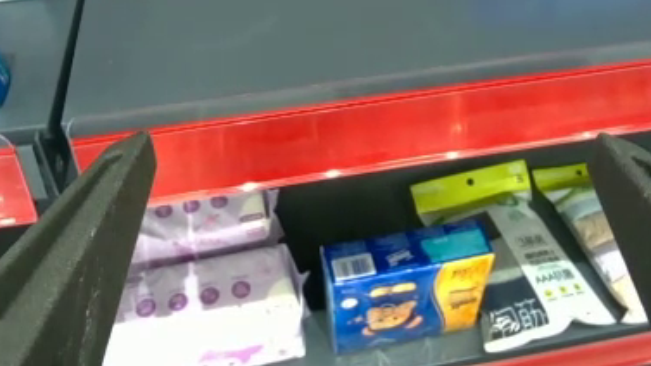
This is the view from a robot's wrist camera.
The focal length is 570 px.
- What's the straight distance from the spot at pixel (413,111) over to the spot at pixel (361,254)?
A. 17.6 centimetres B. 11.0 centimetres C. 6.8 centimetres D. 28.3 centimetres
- D. 28.3 centimetres
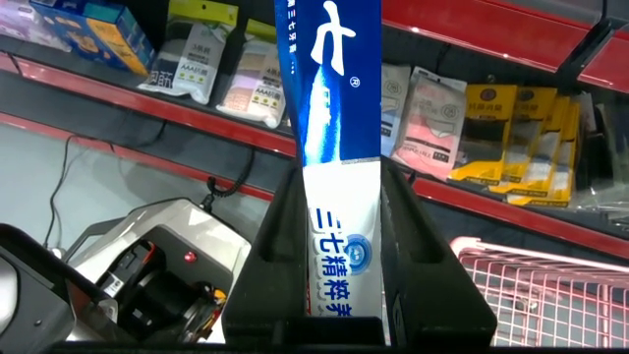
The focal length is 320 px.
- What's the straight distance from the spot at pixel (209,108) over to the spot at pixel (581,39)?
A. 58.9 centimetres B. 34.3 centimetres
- A. 58.9 centimetres
